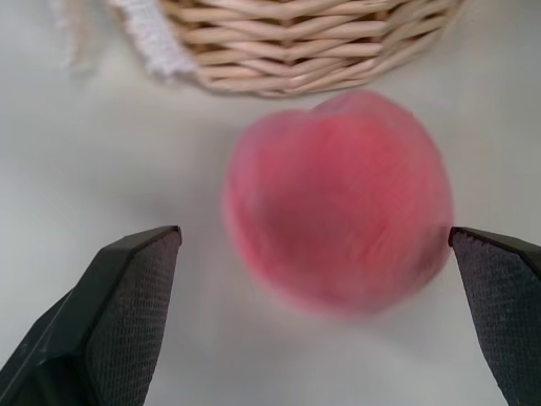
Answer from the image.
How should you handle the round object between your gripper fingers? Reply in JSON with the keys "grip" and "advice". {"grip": "gentle", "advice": "Centre the fingers around its sides and close slowly, using light pressure so it isn't squashed or bruised."}
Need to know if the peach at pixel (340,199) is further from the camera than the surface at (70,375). yes
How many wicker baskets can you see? Just one
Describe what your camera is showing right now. A pinkish-red peach sits on a pale surface between two dark gripper fingers, with part of a woven basket with white lacy trim behind it.
